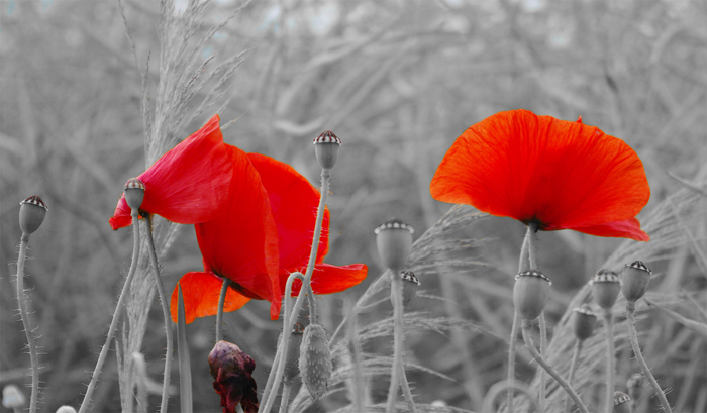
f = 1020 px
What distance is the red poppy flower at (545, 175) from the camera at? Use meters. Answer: The camera is 0.320 m from the red poppy flower at (545, 175).
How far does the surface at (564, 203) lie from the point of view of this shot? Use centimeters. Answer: That's 32.0 cm.
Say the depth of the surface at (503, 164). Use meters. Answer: The camera is 0.320 m from the surface at (503, 164).
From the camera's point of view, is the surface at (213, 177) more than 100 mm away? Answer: Yes
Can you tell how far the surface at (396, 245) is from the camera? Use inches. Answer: 10.1 in, roughly.
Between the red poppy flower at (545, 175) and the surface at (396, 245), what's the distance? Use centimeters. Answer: 8.4 cm
